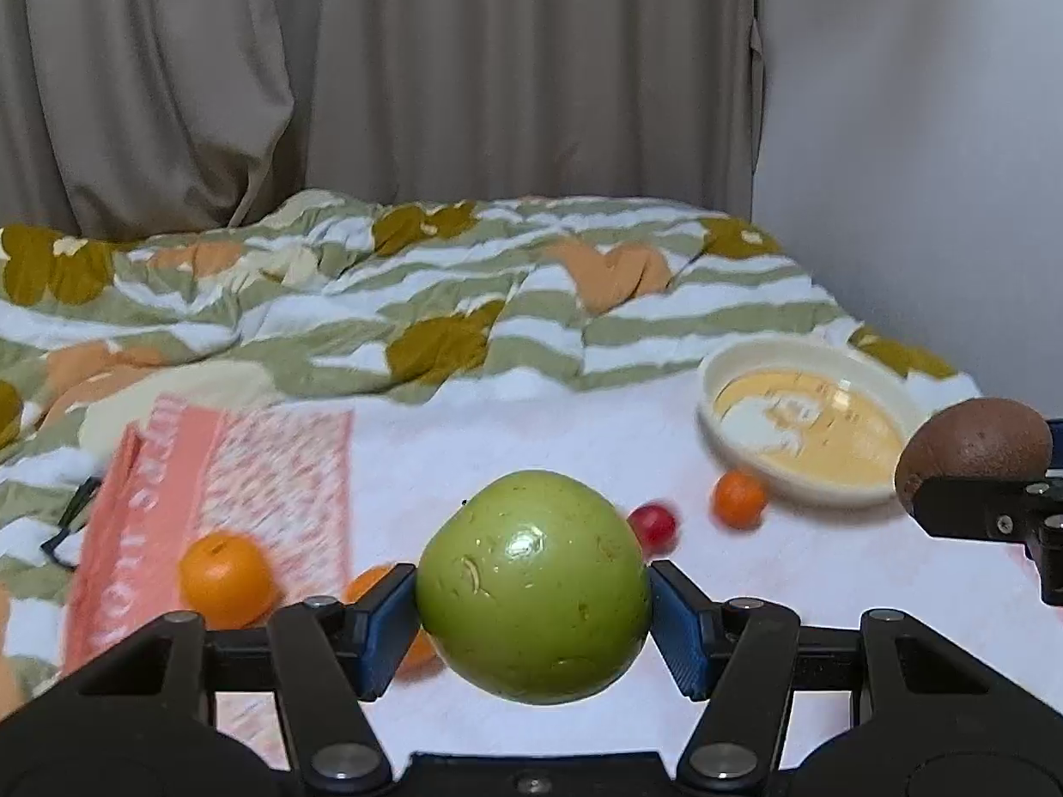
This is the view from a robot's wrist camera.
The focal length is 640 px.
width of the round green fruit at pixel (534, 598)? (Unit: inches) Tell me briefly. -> About 2 inches, judging by the image.
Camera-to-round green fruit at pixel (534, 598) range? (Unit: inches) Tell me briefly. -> Around 5 inches.
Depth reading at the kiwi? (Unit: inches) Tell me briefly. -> The camera is 6 inches from the kiwi.
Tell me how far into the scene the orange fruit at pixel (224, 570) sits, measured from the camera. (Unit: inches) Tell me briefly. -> 12 inches, roughly.
